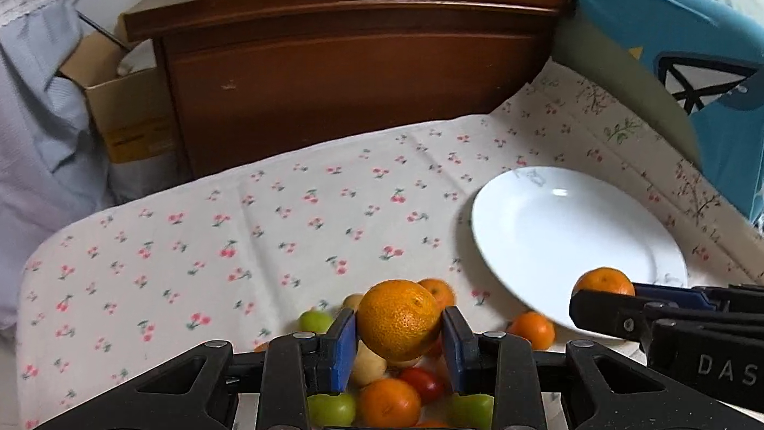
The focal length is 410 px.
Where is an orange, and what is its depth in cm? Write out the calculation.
Position in the image: (398, 320)
Endpoints: (364, 294), (432, 344)
Apparent size = sqrt((432 - 364)^2 + (344 - 294)^2) = 84 px
Actual size ≈ 3.1 cm
Distance = focal length * actual size / apparent size = 410 * 3.1 / 84 = 15.1 cm
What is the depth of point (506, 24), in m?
0.426
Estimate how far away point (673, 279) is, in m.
0.294
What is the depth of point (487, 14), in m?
0.408
